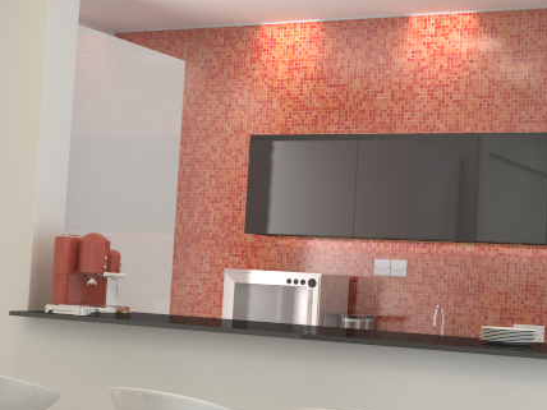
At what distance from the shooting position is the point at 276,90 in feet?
26.0

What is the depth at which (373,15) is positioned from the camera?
24.9 feet

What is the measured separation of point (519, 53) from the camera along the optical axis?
7.05 m

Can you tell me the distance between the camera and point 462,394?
3803 mm

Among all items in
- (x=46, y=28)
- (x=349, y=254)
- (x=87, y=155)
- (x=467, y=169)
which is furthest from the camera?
(x=349, y=254)

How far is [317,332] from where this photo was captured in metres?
4.17

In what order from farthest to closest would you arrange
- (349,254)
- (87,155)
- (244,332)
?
(349,254) > (87,155) > (244,332)

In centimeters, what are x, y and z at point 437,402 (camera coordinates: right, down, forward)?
(56, 68, 384)

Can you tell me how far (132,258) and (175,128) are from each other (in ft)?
2.47

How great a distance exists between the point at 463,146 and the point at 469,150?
1.9 inches

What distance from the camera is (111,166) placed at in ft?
18.1

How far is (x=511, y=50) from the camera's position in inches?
279

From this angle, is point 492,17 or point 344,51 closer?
point 492,17

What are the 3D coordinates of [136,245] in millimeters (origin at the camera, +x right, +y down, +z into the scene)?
(-679, 204, 5702)

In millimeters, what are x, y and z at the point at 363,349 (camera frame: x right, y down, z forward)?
(321, 514, 4005)

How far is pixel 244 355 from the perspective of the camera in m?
4.25

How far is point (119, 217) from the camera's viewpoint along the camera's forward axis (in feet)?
18.3

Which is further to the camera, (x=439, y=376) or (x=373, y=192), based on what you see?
(x=373, y=192)

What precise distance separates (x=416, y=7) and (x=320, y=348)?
12.2 ft

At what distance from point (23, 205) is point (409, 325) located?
3185 mm

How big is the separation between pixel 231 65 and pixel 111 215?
9.33ft

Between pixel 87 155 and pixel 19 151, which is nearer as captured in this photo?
pixel 19 151

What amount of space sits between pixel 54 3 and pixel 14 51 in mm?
271
